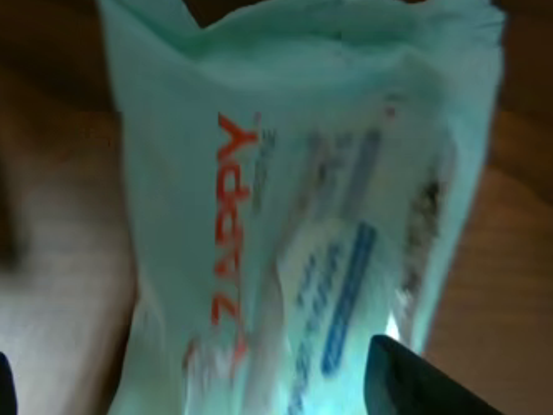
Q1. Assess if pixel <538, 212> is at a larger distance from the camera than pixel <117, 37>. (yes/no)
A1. yes

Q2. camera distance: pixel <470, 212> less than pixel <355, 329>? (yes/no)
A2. no

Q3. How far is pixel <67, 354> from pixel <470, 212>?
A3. about 4.4 inches

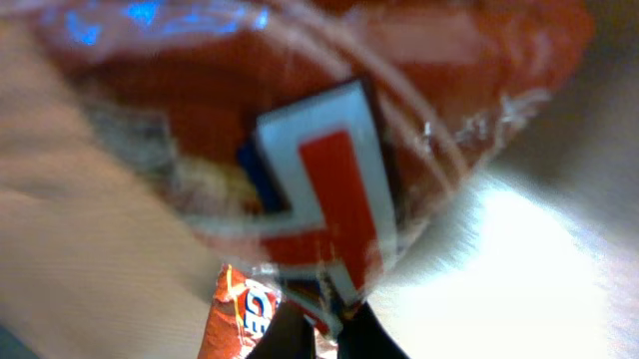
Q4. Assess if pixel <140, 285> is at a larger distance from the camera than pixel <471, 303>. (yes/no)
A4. yes

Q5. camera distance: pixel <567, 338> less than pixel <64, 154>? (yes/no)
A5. yes

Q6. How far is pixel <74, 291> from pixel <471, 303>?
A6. about 7.8 inches

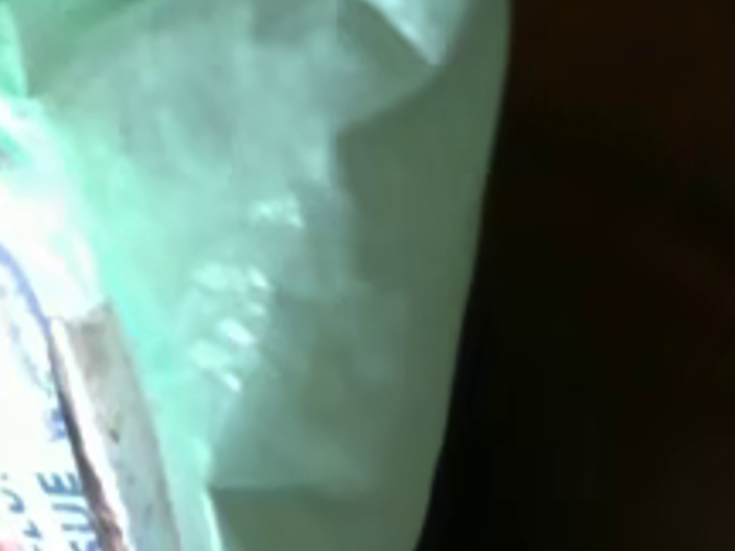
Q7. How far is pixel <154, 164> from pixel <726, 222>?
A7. about 1.4 inches

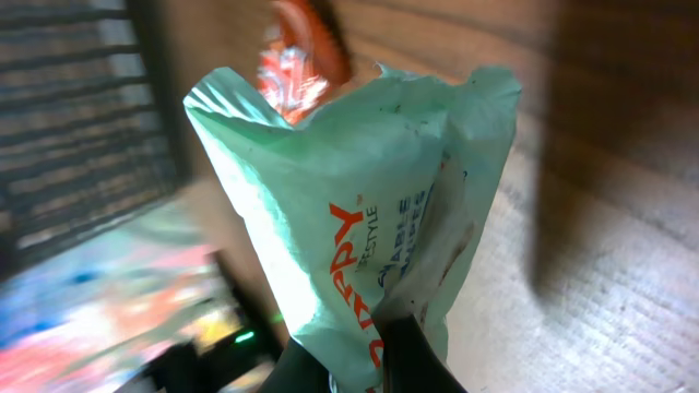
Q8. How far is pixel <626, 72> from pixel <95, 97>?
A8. about 19.0 inches

